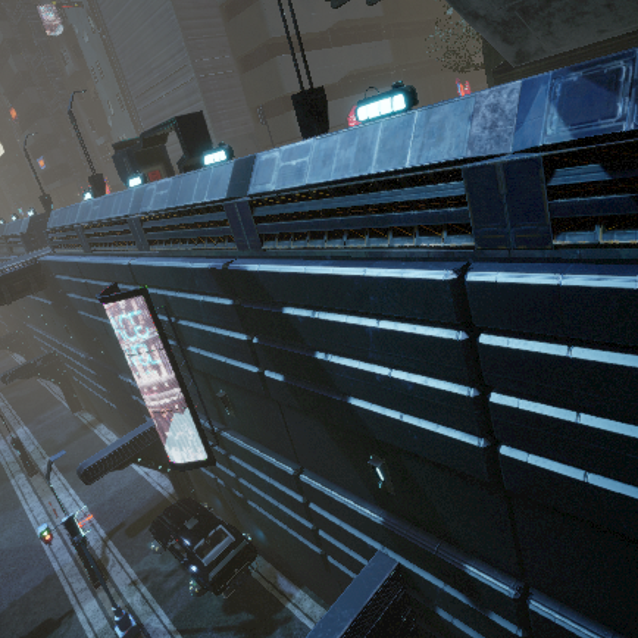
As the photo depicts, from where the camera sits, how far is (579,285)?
5.32 m

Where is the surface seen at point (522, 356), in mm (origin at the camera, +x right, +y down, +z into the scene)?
(2632, 454, 6278)

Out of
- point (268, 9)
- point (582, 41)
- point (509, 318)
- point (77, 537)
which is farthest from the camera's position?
point (268, 9)

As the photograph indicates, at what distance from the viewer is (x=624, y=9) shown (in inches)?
421

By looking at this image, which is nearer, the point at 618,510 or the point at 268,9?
the point at 618,510

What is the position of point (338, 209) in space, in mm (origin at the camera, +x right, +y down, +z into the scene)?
(342, -1988, 8283)

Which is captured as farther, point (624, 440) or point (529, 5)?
point (529, 5)

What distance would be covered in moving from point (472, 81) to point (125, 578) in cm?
4216

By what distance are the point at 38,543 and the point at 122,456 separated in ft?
27.1

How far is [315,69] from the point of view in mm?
26921

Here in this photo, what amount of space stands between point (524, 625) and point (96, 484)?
2306cm

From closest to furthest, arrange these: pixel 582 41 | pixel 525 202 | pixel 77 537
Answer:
pixel 525 202 < pixel 582 41 < pixel 77 537

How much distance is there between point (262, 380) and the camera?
12.0 metres

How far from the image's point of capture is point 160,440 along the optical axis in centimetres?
1982

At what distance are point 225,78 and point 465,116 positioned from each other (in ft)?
83.8

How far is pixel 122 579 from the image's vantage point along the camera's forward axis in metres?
19.3

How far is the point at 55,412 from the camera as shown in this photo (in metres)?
35.6

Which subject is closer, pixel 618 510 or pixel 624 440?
pixel 624 440

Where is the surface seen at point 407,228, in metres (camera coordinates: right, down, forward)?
(1.40, -1.47, 7.42)

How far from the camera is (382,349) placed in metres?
8.15

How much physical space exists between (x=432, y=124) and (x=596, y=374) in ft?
12.7

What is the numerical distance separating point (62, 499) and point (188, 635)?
1281 centimetres

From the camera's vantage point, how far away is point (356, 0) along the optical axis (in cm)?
2855
